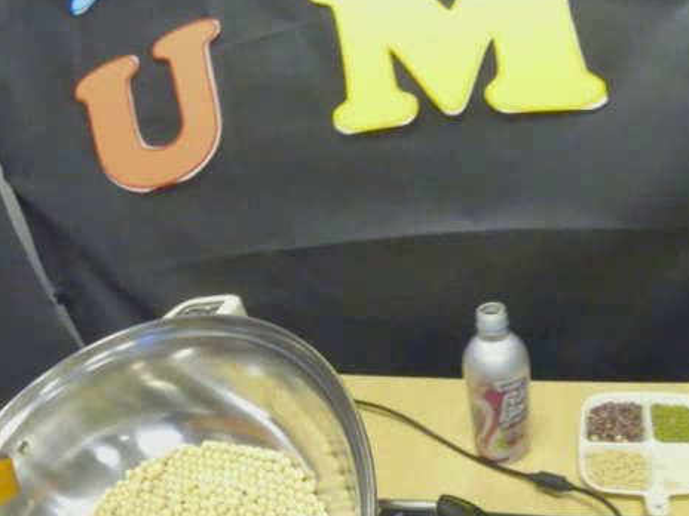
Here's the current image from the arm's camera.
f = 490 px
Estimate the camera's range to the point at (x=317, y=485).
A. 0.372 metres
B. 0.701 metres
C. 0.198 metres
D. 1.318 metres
C.
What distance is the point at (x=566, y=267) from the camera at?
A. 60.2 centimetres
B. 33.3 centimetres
A.
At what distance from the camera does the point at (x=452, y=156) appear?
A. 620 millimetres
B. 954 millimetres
A.
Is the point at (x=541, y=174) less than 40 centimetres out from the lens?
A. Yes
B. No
B.
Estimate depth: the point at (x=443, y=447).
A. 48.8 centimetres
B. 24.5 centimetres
A.
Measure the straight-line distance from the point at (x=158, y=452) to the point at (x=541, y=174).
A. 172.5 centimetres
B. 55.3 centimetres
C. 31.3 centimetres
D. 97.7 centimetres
B.
